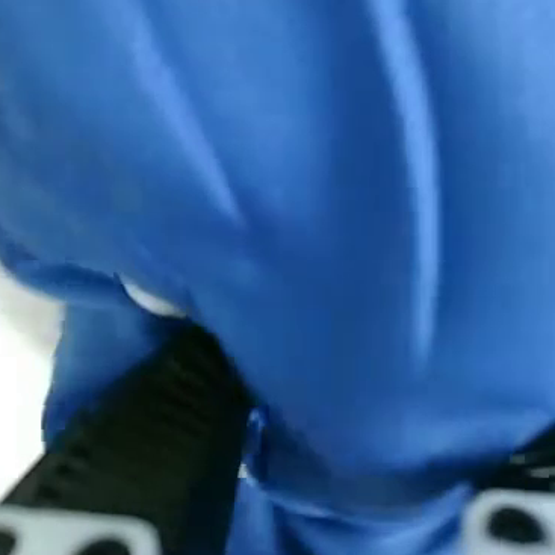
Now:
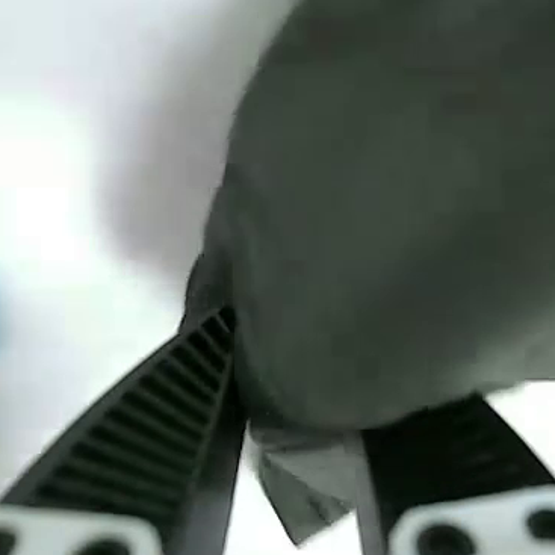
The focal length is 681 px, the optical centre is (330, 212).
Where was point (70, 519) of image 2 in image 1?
on the gripper
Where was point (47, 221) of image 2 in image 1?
out of view
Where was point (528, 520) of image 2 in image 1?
on the gripper
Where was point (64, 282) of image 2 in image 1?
out of view
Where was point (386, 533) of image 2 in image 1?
on the gripper
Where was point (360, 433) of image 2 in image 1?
on the gripper
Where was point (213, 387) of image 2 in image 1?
on the gripper
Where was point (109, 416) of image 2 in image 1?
on the gripper
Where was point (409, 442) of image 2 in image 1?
on the gripper
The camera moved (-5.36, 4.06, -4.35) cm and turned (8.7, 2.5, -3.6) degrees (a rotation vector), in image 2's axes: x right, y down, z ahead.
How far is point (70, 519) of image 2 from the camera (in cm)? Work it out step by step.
Match in image 1: it moves with the camera, so can't triangulate
Depth: about 7.3 cm
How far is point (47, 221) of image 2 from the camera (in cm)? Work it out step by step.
Match in image 1: out of view, so can't triangulate
Depth: about 17.6 cm
